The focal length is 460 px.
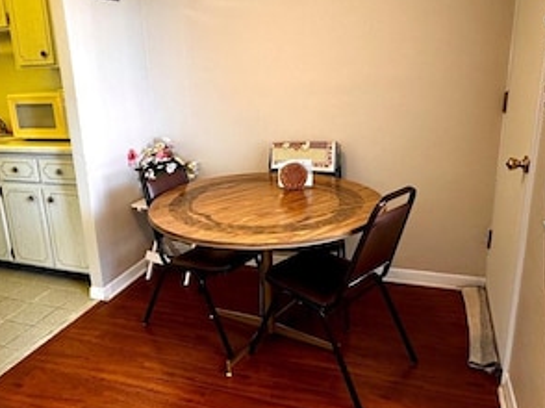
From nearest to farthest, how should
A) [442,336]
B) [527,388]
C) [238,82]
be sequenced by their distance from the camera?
[527,388] < [442,336] < [238,82]

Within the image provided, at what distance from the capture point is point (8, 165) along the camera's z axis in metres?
2.87

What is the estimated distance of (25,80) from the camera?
11.0 ft

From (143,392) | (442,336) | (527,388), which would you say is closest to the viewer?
(527,388)

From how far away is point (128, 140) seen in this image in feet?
9.78

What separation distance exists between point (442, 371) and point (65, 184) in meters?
2.34

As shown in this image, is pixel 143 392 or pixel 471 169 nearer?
pixel 143 392

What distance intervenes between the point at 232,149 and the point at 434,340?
1673 millimetres

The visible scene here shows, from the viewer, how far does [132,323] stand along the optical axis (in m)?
2.57

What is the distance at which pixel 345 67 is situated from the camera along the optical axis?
9.19 ft

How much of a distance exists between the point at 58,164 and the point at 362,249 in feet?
6.61

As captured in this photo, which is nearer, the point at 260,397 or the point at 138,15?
the point at 260,397

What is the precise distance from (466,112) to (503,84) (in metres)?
0.22

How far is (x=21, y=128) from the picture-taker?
308 centimetres

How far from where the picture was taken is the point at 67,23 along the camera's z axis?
2393 millimetres

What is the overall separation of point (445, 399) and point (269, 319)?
82cm

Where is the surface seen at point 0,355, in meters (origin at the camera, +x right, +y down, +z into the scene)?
(-1.42, 0.78, 2.27)

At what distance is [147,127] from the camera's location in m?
3.17

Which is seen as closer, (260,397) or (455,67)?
(260,397)

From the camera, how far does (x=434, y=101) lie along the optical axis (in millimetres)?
2726

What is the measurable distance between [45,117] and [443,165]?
8.44ft

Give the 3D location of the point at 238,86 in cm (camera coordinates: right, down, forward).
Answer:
(-25, -77, 300)

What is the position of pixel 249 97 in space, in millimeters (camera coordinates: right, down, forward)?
(-174, -699, 3003)
